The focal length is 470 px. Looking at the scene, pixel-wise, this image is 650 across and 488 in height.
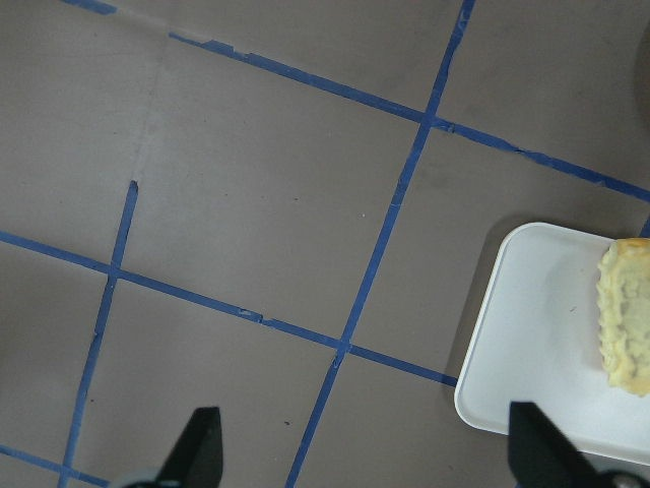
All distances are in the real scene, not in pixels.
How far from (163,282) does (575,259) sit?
1.343ft

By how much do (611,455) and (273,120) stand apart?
490mm

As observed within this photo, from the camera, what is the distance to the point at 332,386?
1.616 ft

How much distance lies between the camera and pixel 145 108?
0.440 m

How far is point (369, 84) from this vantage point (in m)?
0.431

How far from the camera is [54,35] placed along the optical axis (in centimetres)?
43.0

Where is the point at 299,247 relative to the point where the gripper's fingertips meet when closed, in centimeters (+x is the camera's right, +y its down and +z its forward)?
(-4.3, -5.3, 30.4)

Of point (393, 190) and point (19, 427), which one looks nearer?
point (393, 190)

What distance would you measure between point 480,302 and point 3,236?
485 mm

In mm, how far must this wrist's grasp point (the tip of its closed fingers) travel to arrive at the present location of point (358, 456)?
390

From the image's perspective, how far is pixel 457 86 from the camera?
1.410 feet

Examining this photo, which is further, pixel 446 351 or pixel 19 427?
pixel 19 427

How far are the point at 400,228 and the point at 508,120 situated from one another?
0.140 m

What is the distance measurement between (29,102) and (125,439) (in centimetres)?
36.1

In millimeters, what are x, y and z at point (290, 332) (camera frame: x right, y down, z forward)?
(-41, 94, 482)

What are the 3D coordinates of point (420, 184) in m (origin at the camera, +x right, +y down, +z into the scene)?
(0.086, -0.054, 0.448)

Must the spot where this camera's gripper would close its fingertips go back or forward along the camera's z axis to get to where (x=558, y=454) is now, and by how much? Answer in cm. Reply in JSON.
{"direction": "back", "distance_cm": 4.4}

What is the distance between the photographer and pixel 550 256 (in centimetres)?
45.8

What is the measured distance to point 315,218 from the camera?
1.501 ft

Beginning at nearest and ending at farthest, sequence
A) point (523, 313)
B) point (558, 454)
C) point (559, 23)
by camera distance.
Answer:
point (558, 454)
point (559, 23)
point (523, 313)

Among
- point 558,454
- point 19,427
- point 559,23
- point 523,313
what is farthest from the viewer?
point 19,427

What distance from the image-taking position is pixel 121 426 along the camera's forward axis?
509 millimetres

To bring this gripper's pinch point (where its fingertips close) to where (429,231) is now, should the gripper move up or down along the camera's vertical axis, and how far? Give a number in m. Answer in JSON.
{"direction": "up", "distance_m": 0.069}

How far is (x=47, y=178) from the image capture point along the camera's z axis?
18.01 inches

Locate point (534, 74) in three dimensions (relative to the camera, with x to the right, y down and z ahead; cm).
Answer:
(18.5, -15.1, 42.6)

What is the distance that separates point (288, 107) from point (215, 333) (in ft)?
0.784
